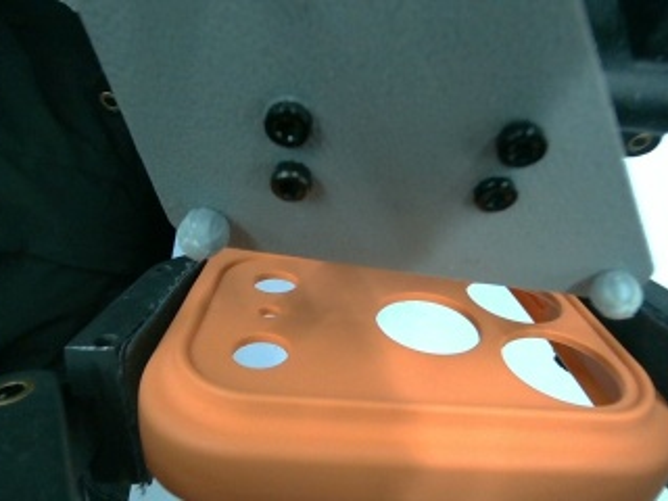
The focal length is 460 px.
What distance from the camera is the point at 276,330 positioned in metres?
0.07

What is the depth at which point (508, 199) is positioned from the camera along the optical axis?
0.207 ft

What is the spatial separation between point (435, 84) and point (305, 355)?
4.0 centimetres

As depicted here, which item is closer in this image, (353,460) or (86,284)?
(353,460)

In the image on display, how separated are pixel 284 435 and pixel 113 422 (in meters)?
0.03

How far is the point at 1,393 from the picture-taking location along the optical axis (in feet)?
0.20

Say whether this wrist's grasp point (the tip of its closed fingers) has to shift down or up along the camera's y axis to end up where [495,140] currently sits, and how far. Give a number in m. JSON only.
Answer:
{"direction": "up", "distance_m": 0.021}

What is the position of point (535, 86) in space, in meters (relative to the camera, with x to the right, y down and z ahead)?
(0.024, -0.019, 0.052)

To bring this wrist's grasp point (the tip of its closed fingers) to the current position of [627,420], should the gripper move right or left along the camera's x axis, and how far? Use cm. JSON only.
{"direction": "right", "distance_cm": 2.8}

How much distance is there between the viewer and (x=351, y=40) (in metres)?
0.05

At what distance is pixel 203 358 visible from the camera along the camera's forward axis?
65mm

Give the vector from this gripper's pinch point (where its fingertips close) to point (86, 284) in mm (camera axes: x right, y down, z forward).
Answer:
(-151, 13, 147)

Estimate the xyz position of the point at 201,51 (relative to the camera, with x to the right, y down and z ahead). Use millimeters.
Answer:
(-16, -24, 54)

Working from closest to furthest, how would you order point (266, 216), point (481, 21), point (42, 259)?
1. point (481, 21)
2. point (266, 216)
3. point (42, 259)

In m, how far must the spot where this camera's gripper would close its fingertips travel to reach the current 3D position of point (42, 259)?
0.21

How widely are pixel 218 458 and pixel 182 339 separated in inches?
0.73

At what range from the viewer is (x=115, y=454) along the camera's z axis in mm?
67

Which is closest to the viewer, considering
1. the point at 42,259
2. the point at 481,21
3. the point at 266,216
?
the point at 481,21

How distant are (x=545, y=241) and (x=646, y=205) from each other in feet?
0.78

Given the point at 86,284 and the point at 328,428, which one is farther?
the point at 86,284

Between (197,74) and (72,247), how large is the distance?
0.762ft

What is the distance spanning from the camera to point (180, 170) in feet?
0.22

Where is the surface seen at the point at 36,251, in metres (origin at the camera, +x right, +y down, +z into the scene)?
(-0.154, 0.001, 0.237)

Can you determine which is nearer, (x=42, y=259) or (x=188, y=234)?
(x=188, y=234)

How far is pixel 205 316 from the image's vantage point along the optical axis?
7.3 centimetres

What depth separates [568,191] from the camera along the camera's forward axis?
6.2cm

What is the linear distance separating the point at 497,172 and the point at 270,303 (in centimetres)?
4.1
